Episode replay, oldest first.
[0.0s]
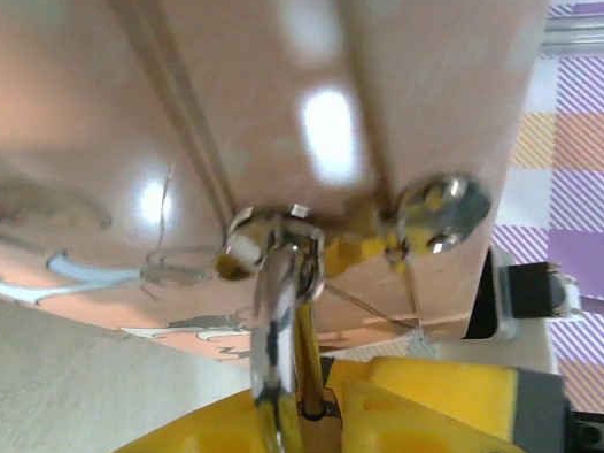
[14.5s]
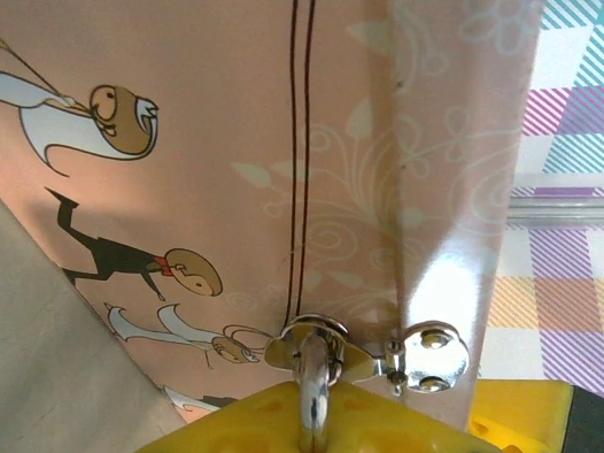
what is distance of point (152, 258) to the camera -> 8.3 centimetres
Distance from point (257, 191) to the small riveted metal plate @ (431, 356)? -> 4.5 centimetres
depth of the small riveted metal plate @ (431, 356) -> 8.2 centimetres
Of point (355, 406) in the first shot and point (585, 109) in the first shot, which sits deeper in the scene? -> point (585, 109) in the first shot
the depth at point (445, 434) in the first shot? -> 6.8 centimetres
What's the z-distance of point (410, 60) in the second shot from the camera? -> 4.9 centimetres
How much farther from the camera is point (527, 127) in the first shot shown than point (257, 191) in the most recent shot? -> 59.9 centimetres
